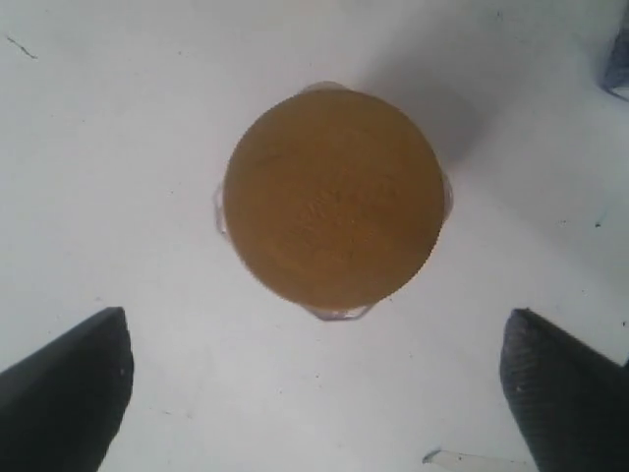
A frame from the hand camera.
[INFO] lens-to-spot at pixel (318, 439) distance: 358mm.
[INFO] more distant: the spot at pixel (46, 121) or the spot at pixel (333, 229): The spot at pixel (46, 121).
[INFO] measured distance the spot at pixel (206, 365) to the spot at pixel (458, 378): 185mm.
